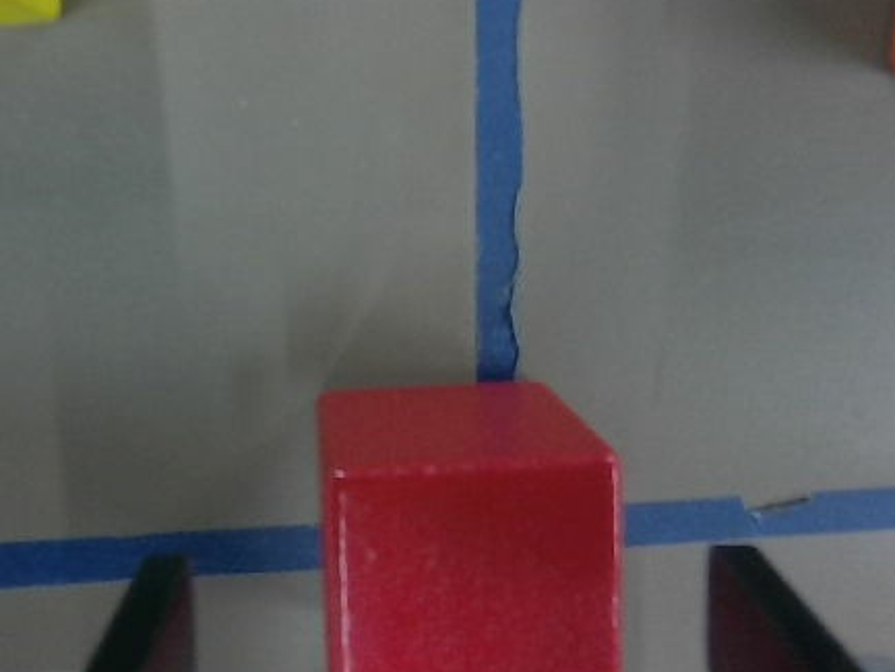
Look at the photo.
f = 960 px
wrist-cam fingertip alignment to the red block: 0.004 m to the right; 0.005 m up
sensor-to-red block distance: 0.158 m
